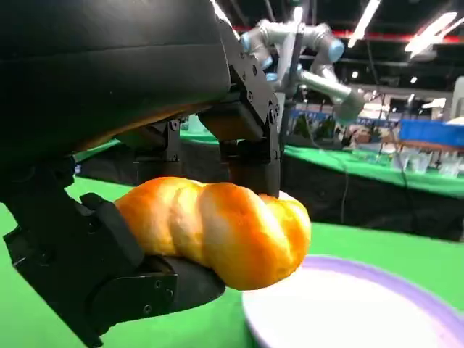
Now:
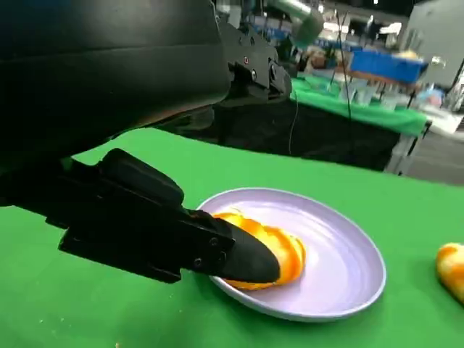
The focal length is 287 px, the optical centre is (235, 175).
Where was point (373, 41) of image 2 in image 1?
[417, 116]
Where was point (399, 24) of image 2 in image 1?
[443, 99]
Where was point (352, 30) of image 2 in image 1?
[394, 108]
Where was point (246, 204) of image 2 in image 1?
[303, 271]
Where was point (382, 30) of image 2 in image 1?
[425, 105]
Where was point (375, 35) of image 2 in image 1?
[419, 111]
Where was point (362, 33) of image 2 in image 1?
[405, 110]
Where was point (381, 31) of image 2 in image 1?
[425, 107]
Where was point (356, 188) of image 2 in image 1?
[430, 258]
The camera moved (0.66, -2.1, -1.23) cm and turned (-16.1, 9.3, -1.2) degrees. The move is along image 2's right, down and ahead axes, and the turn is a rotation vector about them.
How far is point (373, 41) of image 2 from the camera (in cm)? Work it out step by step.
Match in image 1: (417, 116)
Lens distortion: small
Without the rotation = (417, 116) rotated by (16.1, -9.3, 1.2) degrees = (373, 37)
Parallax in y = 37 - 41 = -4 px, too small to triangulate
Estimated depth ≈ 486.1 cm
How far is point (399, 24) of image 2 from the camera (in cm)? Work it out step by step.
Match in image 1: (443, 99)
Lens distortion: small
Without the rotation = (443, 99) rotated by (16.1, -9.3, 1.2) degrees = (400, 21)
Parallax in y = 21 - 24 = -3 px, too small to triangulate
Estimated depth ≈ 471.4 cm
